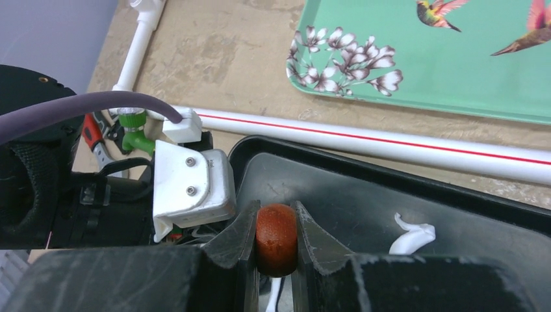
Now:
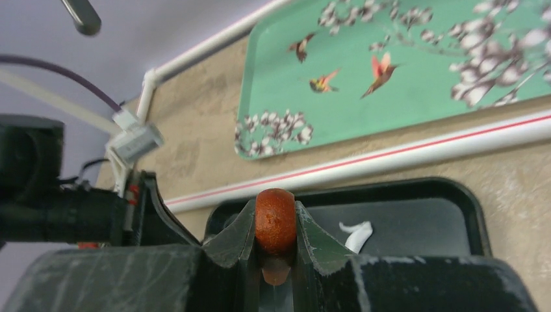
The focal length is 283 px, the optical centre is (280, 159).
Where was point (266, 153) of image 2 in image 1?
[327, 88]
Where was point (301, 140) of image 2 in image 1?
[382, 87]
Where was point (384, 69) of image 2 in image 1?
[548, 19]
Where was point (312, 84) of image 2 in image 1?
[421, 9]
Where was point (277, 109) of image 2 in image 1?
[357, 31]
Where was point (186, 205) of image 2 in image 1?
[206, 122]
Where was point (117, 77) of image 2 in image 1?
out of view
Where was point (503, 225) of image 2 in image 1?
out of view
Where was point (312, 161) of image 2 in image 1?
[388, 121]
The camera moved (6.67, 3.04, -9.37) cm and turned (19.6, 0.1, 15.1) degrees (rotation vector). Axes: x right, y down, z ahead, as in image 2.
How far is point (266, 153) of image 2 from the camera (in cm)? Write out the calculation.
In image 1: (327, 88)
Lens distortion: small
Corrected for the turn = (327, 88) rotated by (-19.6, -0.1, -15.1) degrees = (318, 176)
Shift in x = 318 - 266 = 52 px
Pixels from centre = 318 - 280 = 38 px
Depth = (focal length * move right - pixels from centre * move ahead) / shift = (283 * 6.67 - 38 * (-9.37)) / 52 = (1887.61 - (-356.06)) / 52 = 2243.67 / 52 = 43.1 cm
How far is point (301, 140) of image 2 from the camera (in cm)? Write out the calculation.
In image 1: (382, 87)
Lens distortion: small
Corrected for the turn = (382, 87) rotated by (-19.6, -0.1, -15.1) degrees = (368, 161)
Shift in x = 368 - 301 = 67 px
Pixels from centre = 368 - 280 = 88 px
Depth = (focal length * move right - pixels from centre * move ahead) / shift = (283 * 6.67 - 88 * (-9.37)) / 67 = (1887.61 - (-824.56)) / 67 = 2712.17 / 67 = 40.5 cm
